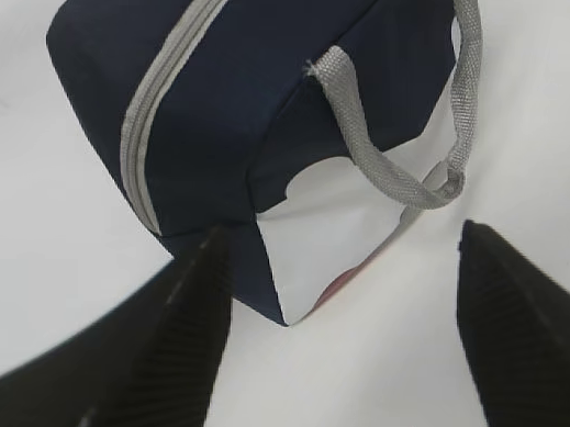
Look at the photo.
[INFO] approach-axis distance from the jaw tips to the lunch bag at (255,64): 12 centimetres
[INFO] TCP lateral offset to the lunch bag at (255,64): left: 3 centimetres
